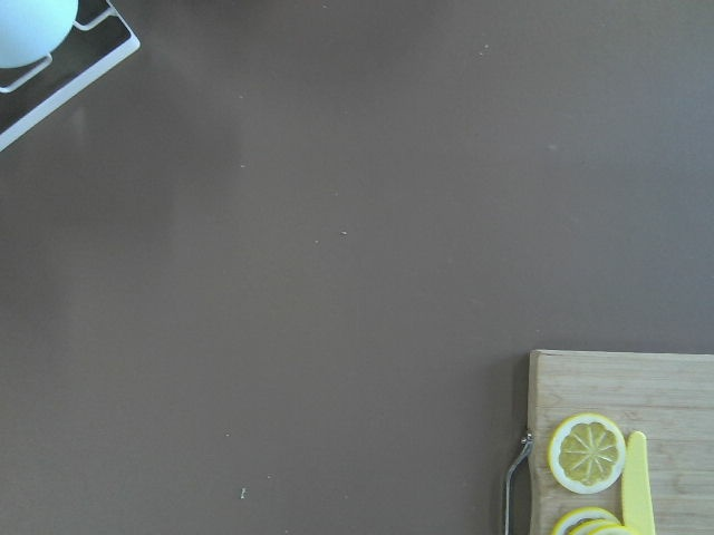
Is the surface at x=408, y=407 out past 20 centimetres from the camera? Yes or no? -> yes
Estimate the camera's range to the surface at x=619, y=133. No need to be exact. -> ~40 centimetres
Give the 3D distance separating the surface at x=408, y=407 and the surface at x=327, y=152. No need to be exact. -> ~20 centimetres
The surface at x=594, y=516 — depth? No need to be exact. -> ~37 centimetres
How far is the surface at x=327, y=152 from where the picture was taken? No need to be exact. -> ~38 centimetres
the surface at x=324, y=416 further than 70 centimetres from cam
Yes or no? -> no
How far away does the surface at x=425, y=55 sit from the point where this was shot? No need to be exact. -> ~39 centimetres
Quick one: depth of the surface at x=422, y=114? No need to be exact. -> ~39 centimetres
